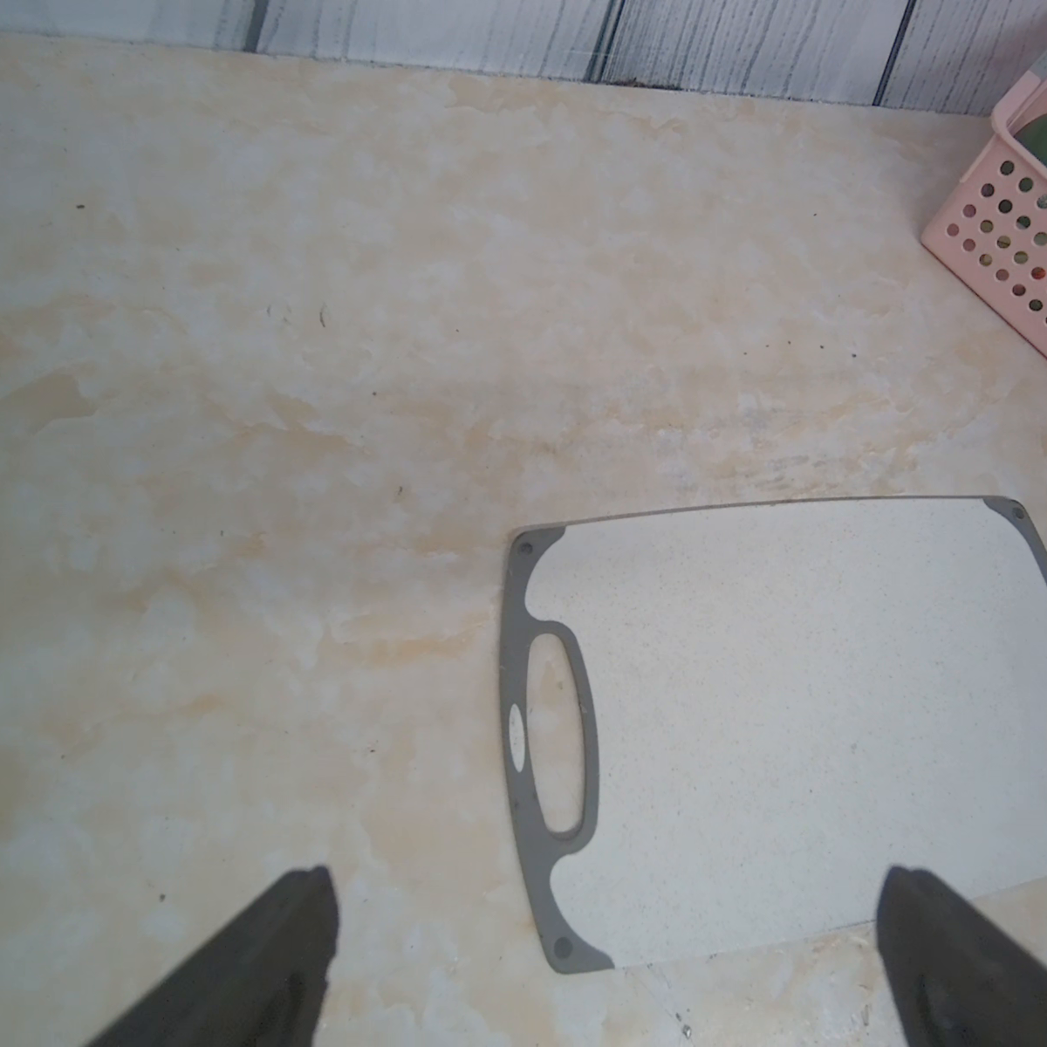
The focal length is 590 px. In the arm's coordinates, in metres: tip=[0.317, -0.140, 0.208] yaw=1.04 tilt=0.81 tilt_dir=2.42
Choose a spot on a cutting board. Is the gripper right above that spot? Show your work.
Cutting board: at (834, 678)
Where the gripper would land: (502, 792)
Error right in the image ~ 0.174 m
Error up in the image ~ 0.051 m
Image right, in the arm's axes = (cos(yaw), sin(yaw)) = (cos(1.04), sin(1.04)) = (0.506, 0.862)
Image up, in the arm's axes = (-sin(yaw), cos(yaw)) = (-0.862, 0.506)
Move = error right * image right + error up * image up = 0.174 * (0.506, 0.862) + 0.051 * (-0.862, 0.506) = (0.044, 0.176) m
Goal = tip + move = (0.317, -0.140) + (0.044, 0.176) = (0.361, 0.036) m
Length of the move = sqrt(0.044**2 + 0.176**2) = 0.181 m
Lined up (within 0.02 m)? 0.181 >= 0.02, so no
